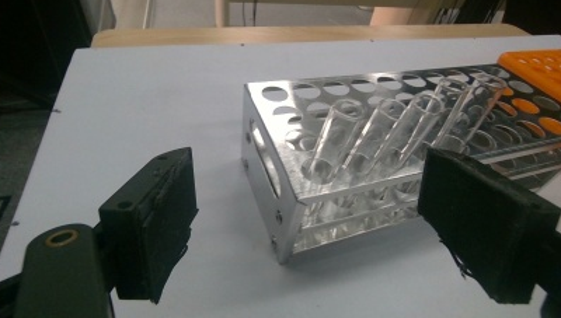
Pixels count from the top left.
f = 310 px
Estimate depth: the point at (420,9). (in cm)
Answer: around 164.7 centimeters
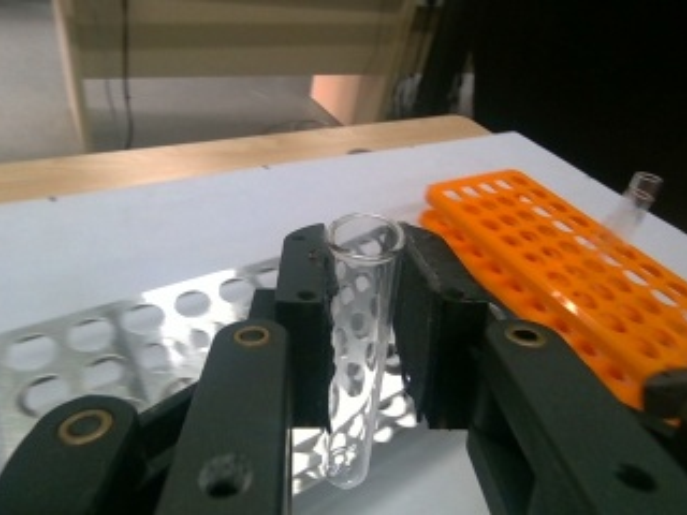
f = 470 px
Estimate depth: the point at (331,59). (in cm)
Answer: around 168.3 centimeters
